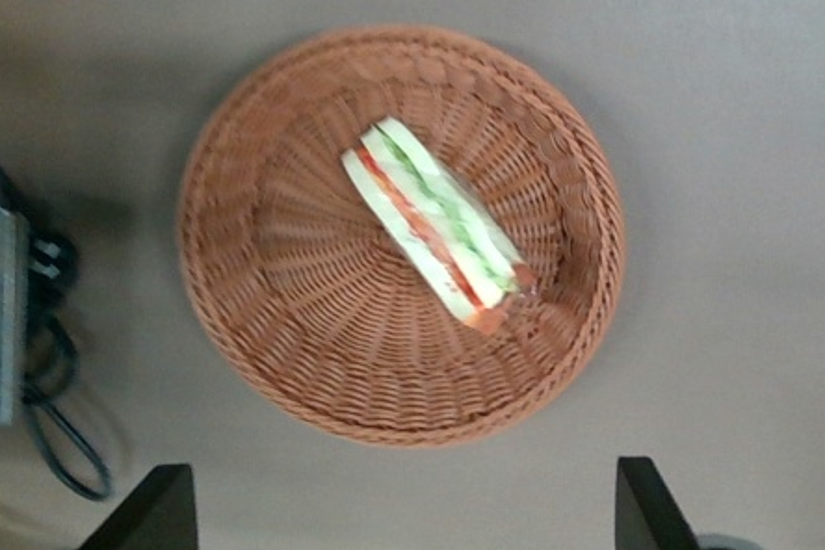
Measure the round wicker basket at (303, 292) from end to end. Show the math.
Physical size ~ 28.8 cm
Edges: (181, 235), (623, 235)
Apparent size = 623 - 181 = 442 px
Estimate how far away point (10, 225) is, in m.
0.45
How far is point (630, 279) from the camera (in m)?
0.54
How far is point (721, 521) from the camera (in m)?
0.61
